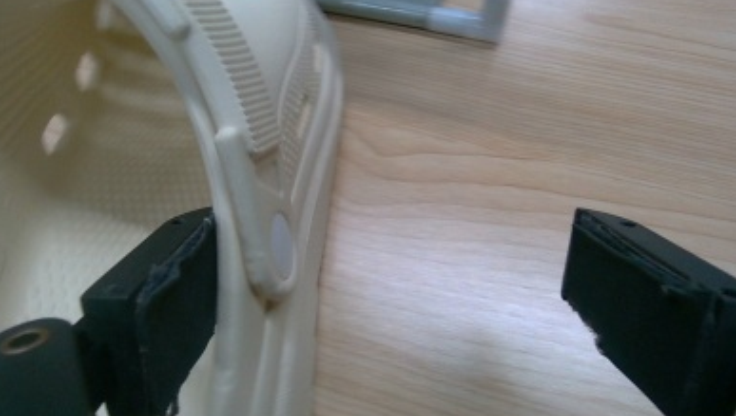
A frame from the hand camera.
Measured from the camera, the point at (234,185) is 8.4cm away.
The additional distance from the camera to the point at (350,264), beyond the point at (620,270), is 7.7cm.
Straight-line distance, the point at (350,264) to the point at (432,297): 3.1cm.
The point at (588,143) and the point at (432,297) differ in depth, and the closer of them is the point at (432,297).
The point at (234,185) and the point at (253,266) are 1.8cm apart.
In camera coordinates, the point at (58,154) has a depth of 16.4cm.
